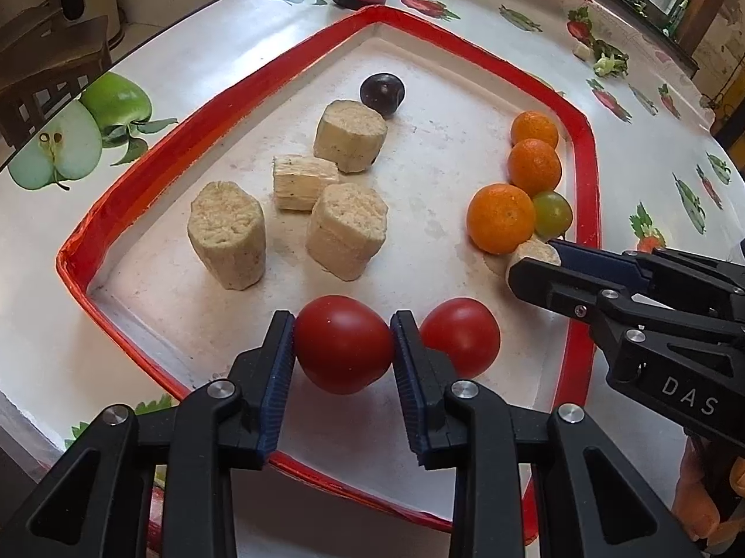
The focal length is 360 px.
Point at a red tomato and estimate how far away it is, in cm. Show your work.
Pixel: (342, 339)
Edges: (313, 300), (369, 384)
Size in the image = √((369 - 313)² + (384 - 300)²) = 101 px
Real size ≈ 3.2 cm
Depth = focal length × real size / size in the image = 360 × 3.2 / 101 = 11.4 cm
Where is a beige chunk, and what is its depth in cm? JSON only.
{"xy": [228, 223], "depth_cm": 11.7}
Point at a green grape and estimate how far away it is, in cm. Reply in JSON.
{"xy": [553, 212], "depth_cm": 17.7}
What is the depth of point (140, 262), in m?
0.137
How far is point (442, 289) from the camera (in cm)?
15.9
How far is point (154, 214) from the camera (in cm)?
14.8
